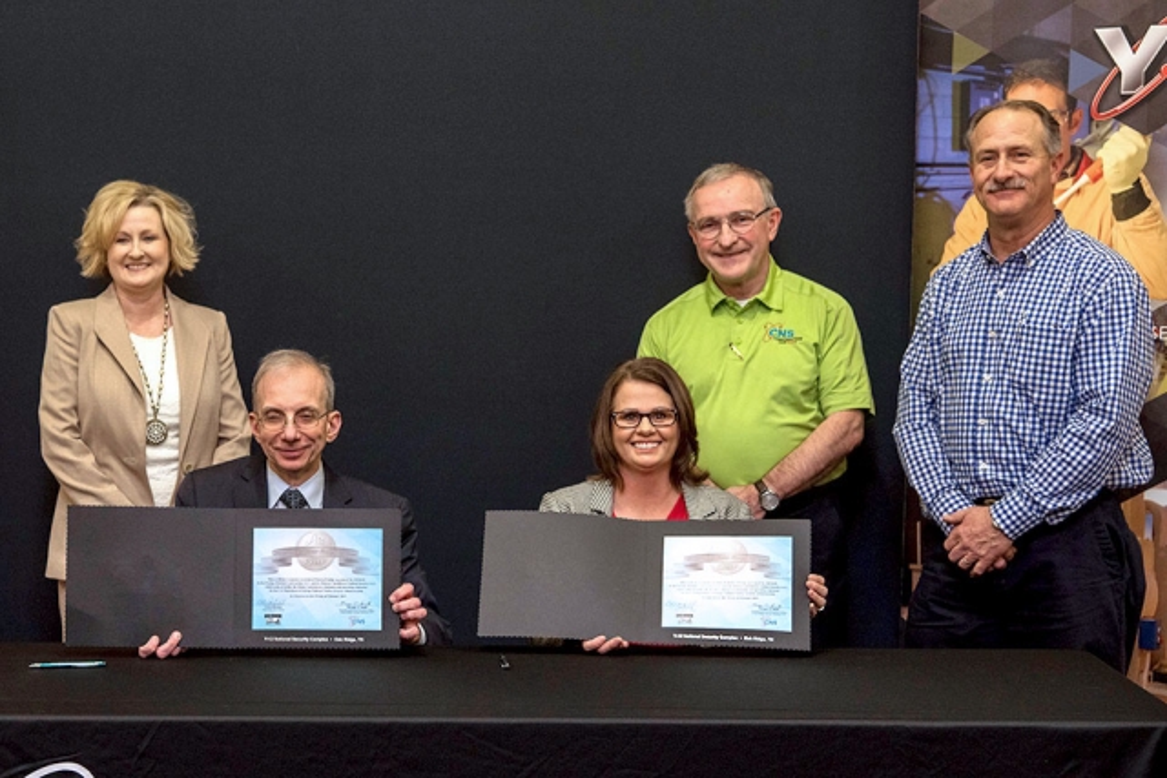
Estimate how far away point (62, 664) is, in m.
2.113
